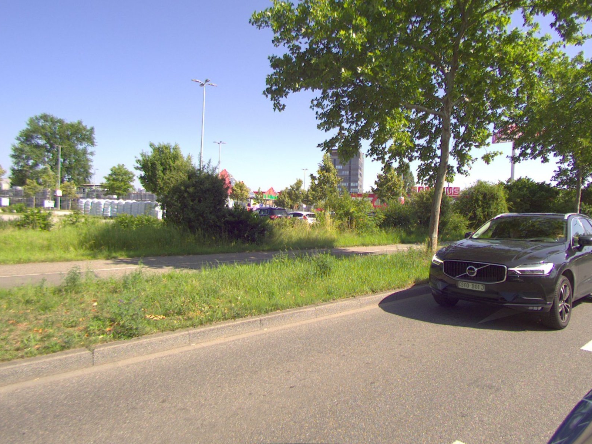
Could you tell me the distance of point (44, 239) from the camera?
11412 millimetres

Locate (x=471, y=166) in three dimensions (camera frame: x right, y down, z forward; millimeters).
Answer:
(6084, -1853, 12650)

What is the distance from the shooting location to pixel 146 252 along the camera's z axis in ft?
39.3

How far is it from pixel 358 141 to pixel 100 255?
870cm

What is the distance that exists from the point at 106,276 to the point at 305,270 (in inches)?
163

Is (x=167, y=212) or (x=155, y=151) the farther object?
(x=155, y=151)

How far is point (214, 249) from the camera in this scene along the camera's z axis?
13347 mm

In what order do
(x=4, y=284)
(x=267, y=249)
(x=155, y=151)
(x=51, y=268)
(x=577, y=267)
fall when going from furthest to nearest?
(x=155, y=151) > (x=267, y=249) > (x=51, y=268) > (x=4, y=284) > (x=577, y=267)

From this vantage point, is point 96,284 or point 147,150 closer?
point 96,284

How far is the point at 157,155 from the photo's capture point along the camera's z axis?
33298mm

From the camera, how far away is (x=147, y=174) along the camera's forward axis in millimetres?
33483

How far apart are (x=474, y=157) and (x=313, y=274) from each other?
862cm

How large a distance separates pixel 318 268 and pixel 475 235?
3.04 m

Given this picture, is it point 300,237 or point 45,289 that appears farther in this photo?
point 300,237

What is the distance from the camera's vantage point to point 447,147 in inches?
424

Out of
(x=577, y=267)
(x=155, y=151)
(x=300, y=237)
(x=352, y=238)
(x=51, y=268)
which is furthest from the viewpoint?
(x=155, y=151)

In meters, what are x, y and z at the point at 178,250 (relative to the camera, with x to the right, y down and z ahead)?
(-4.04, 0.93, 12.70)

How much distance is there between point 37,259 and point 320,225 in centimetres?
1258

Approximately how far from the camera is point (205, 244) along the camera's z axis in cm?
1420

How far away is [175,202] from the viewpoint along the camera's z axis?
14.7 meters

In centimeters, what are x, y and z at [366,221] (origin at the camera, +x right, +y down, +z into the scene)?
(380, -3, 1967)

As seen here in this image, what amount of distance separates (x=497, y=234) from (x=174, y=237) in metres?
10.5

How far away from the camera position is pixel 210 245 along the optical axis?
14.3m
